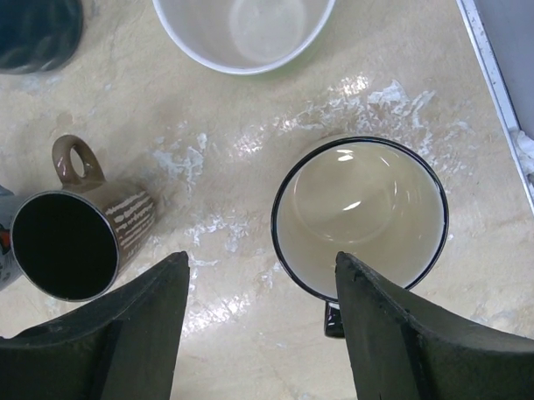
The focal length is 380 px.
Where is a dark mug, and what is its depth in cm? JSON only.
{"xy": [8, 35], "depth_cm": 20.3}
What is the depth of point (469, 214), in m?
0.269
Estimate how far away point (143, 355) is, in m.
0.092
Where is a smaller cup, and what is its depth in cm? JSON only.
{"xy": [83, 225], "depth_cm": 23.6}
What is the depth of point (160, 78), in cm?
26.8
